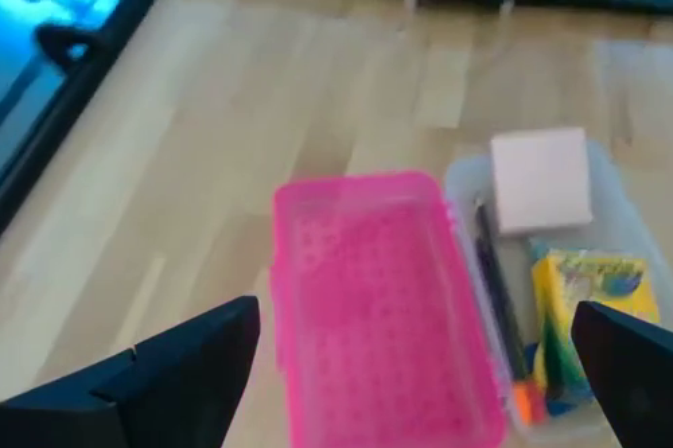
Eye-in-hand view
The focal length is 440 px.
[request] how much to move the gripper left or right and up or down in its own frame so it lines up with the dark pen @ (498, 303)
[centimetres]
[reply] To line the gripper up with the dark pen @ (498, 303) in its own frame, it should move 7.6 centimetres right and 9.0 centimetres down.
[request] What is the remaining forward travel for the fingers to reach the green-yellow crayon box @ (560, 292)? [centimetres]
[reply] The green-yellow crayon box @ (560, 292) is 16.6 centimetres ahead.
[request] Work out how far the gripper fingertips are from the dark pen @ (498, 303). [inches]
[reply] 8.6 inches from the fingertips.
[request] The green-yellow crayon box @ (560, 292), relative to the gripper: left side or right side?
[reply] Right!
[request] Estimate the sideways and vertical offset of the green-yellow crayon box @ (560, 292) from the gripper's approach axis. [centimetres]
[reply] Aligning the claw with the green-yellow crayon box @ (560, 292) in the tool frame takes 11.1 centimetres right and 7.2 centimetres down.
